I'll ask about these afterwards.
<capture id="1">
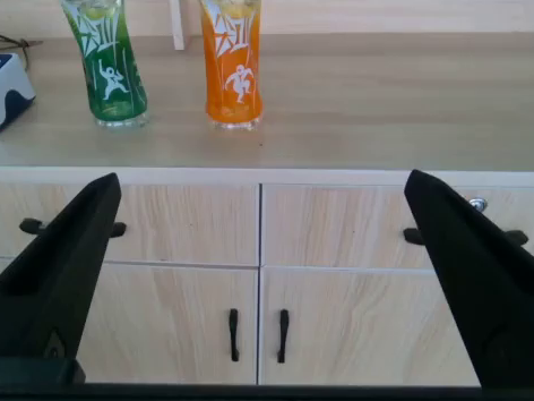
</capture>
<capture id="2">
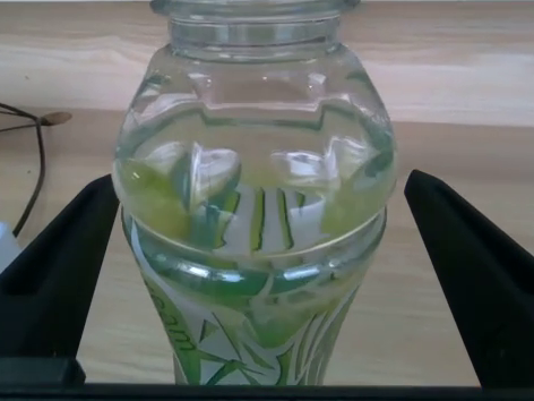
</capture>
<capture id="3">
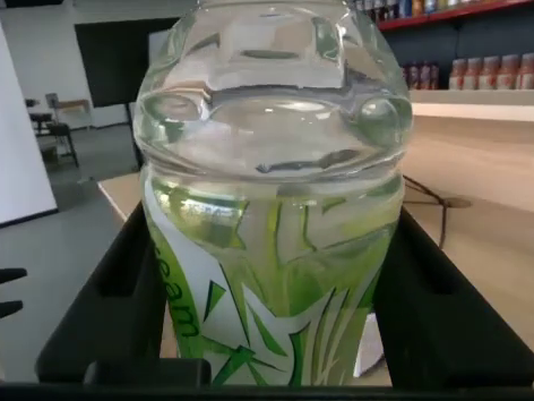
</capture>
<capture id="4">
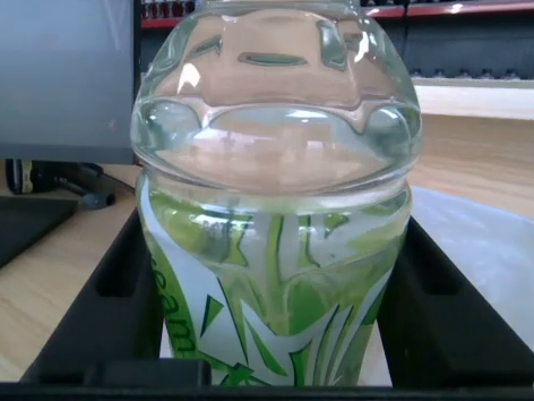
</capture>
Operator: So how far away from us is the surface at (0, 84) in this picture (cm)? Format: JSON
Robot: {"answer_cm": 32.0}
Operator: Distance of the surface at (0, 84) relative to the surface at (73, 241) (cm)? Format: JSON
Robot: {"answer_cm": 18.9}
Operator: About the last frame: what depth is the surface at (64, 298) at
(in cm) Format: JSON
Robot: {"answer_cm": 32.7}
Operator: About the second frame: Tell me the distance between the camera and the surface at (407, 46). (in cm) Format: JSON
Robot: {"answer_cm": 41.3}
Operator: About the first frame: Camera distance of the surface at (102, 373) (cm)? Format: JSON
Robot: {"answer_cm": 58.6}
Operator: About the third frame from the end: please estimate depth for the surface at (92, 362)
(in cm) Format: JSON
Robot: {"answer_cm": 23.0}
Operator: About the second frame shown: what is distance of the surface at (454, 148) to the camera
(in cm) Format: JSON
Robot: {"answer_cm": 44.7}
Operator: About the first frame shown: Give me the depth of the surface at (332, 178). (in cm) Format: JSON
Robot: {"answer_cm": 38.4}
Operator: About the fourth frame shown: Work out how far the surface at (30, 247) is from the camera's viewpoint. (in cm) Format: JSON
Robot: {"answer_cm": 41.0}
